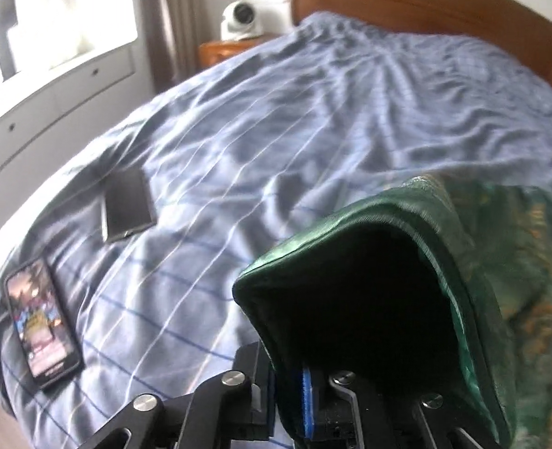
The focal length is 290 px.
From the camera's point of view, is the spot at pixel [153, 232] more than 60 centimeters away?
no
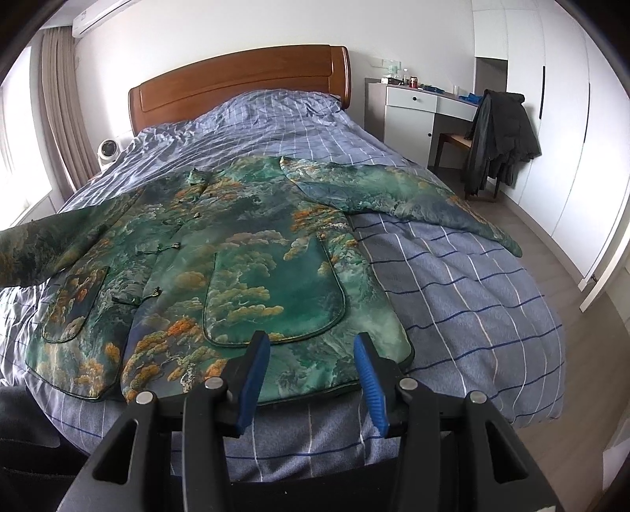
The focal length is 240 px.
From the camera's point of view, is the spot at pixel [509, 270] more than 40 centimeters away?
no
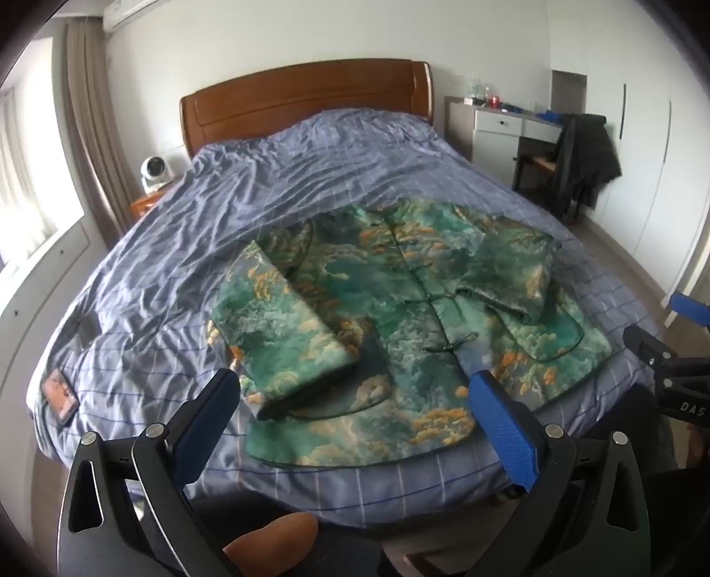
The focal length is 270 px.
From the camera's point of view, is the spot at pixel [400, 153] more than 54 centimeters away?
yes
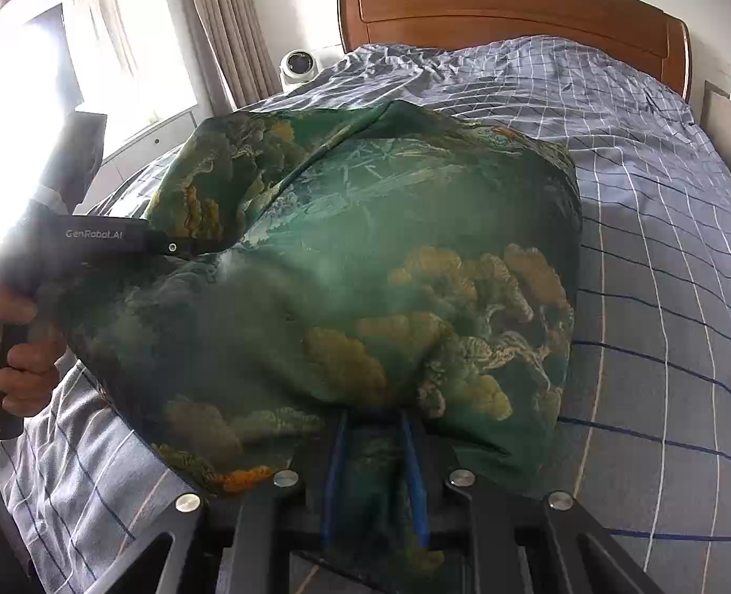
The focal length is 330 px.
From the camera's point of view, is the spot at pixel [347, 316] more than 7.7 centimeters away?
yes
